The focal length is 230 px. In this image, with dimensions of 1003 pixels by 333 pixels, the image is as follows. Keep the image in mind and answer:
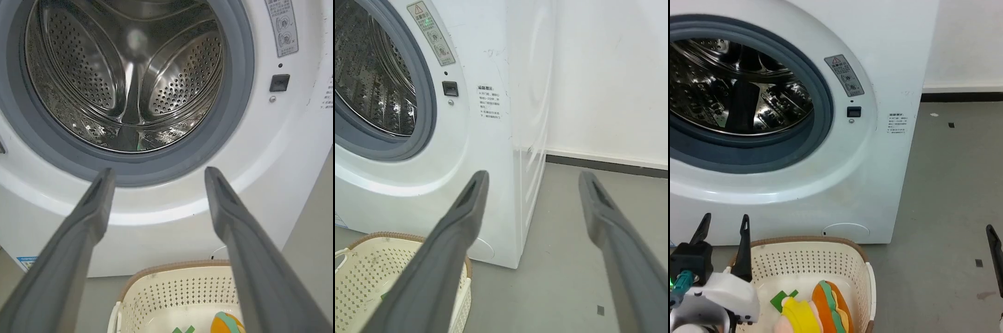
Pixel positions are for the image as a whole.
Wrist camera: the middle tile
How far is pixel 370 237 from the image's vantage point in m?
0.56

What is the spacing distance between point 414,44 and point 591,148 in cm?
72.7

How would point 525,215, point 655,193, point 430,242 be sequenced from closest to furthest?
point 430,242
point 525,215
point 655,193

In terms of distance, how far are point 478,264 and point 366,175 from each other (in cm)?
36.2

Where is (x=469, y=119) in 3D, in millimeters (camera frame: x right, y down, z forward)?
(-49, -72, 356)

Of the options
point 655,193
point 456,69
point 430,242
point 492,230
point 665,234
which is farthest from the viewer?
point 655,193

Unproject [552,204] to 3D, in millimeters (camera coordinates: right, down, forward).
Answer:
(181, 136, 794)

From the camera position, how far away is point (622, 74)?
27.07 inches

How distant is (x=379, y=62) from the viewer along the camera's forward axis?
0.63m

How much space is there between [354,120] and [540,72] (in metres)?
0.45

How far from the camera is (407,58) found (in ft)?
1.13

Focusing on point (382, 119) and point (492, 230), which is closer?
point (492, 230)

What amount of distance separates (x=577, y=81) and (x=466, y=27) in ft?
1.88

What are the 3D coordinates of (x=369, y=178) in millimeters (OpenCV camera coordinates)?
(-306, 28, 567)

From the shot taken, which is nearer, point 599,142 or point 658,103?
point 658,103

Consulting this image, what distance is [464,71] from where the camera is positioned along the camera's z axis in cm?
31.1

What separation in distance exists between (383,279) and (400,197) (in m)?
0.25

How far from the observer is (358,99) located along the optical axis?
1.998 ft

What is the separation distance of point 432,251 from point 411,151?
1.399 ft

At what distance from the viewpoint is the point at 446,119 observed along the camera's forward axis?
1.297 ft

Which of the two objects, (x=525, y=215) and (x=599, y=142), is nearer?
(x=525, y=215)

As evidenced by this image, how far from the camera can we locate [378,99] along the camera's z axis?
0.65m

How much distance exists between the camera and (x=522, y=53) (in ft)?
1.13
